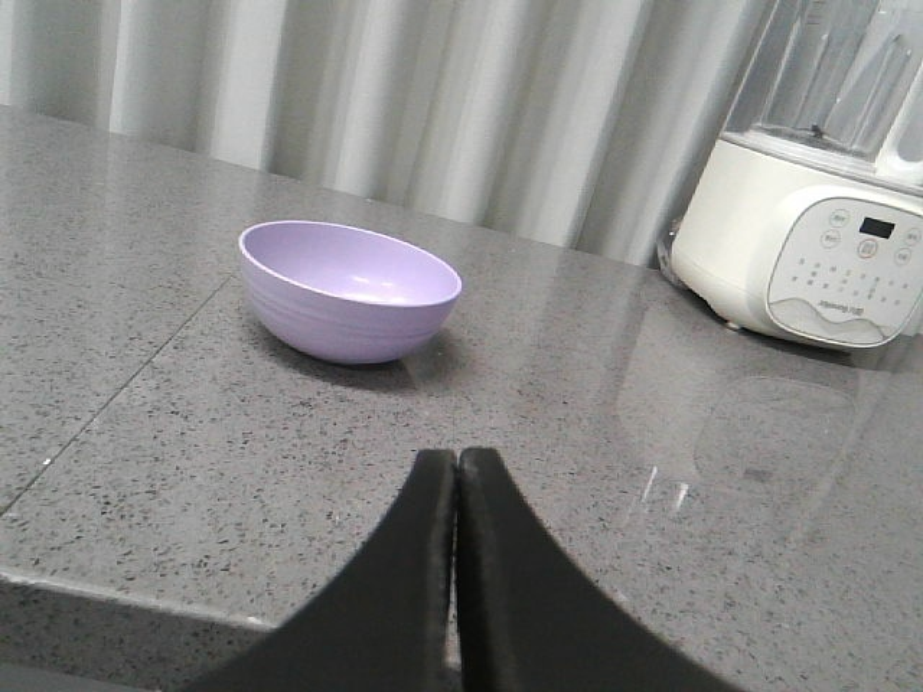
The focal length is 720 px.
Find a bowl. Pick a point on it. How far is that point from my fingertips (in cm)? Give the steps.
Where the fingertips would meet: pixel (462, 505), depth: about 12.0 cm
Bowl: pixel (315, 263), depth: about 48.8 cm
Forward = object depth - fingertip depth = 48.8 - 12.0 = 36.8 cm
Right of the fingertips: about -10.0 cm
Down from the fingertips: about -7.3 cm
Total distance = sqrt(forward^2 + right^2 + down^2) = sqrt(36.8^2 + (-10.0)^2 + (-7.3)^2) = 38.8 cm
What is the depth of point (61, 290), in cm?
43.8
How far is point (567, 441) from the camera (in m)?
0.423
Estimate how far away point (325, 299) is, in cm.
37.8
